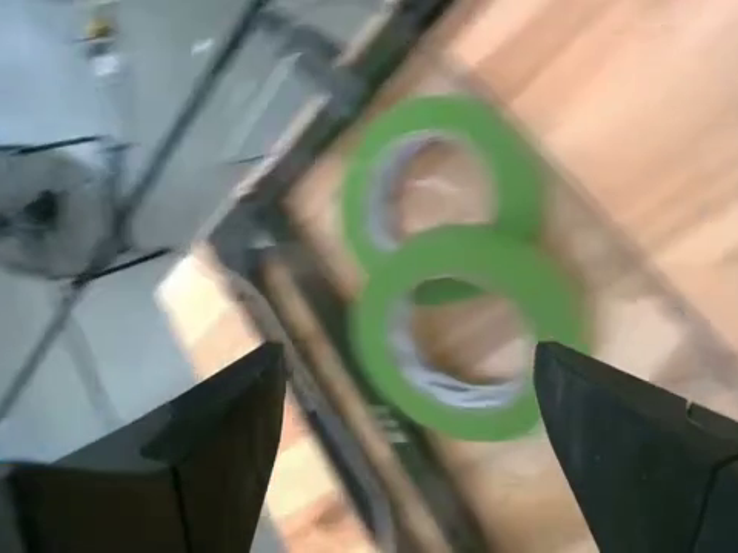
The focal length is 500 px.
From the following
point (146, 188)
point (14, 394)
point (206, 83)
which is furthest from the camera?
point (14, 394)

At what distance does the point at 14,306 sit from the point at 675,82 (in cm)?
303.9

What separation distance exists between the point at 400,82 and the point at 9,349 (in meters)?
3.04

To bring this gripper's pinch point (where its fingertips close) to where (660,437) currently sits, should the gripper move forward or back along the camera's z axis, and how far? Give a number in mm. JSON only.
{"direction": "back", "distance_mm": 42}

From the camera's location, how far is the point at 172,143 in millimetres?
1776

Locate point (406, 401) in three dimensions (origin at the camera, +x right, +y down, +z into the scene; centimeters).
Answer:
(2.2, 7.4, 29.1)

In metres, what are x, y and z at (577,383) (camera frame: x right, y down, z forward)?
(0.037, 0.019, 0.088)

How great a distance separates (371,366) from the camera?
11.60 inches

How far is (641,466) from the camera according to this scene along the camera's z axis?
0.07 m

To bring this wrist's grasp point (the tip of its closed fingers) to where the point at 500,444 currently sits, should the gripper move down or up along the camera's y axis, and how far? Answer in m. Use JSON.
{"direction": "down", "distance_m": 0.082}

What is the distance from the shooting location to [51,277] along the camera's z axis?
1.80m

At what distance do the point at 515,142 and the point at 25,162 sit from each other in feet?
6.58

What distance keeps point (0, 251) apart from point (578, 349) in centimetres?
199.0

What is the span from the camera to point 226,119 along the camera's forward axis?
5.311 ft

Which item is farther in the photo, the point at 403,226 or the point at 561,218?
the point at 403,226

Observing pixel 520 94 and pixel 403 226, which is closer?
pixel 520 94

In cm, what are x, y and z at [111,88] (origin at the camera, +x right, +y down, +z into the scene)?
(-101.3, -74.1, 195.4)

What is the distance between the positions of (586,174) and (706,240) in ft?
0.21

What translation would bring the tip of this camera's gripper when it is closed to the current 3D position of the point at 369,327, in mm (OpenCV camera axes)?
(-10, 10, 178)

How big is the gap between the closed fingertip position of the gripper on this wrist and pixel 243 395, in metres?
0.04

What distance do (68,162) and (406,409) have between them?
199.8 cm

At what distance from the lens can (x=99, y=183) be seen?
1.90 meters

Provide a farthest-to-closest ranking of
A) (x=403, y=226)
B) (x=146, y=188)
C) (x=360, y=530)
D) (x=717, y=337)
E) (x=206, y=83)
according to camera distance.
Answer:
1. (x=146, y=188)
2. (x=206, y=83)
3. (x=360, y=530)
4. (x=403, y=226)
5. (x=717, y=337)

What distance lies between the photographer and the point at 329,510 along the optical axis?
0.38 metres

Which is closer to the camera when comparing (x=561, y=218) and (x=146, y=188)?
(x=561, y=218)

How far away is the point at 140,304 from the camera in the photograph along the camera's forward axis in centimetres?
190.7

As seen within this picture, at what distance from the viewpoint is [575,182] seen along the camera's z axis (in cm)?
26.3
